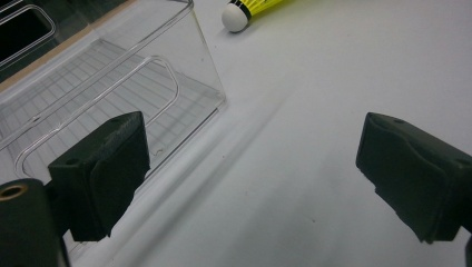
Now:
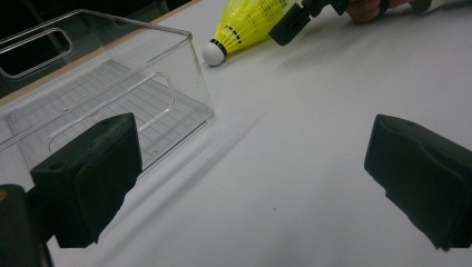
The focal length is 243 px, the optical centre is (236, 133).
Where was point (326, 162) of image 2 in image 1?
hidden
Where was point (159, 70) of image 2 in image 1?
[157, 51]
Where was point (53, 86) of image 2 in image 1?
[41, 74]
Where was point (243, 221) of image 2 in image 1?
[276, 238]
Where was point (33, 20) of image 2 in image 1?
out of view
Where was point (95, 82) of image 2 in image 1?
[86, 67]
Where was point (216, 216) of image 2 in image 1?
[242, 231]
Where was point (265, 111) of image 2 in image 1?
[288, 93]
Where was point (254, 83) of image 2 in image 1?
[270, 58]
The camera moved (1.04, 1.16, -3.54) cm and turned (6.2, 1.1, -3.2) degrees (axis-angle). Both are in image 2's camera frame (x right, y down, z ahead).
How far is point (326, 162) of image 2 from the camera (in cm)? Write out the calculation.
Match in image 1: hidden, so can't triangulate
Depth by eye ~ 16.9 cm
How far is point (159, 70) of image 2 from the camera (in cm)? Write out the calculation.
Match in image 1: (157, 51)
Lens distortion: small
Without the rotation = (157, 51) rotated by (-6.2, -1.1, 3.2) degrees = (158, 75)
Disparity in y = 75 - 70 = 5 px, too small to triangulate
Depth by eye ~ 16.4 cm
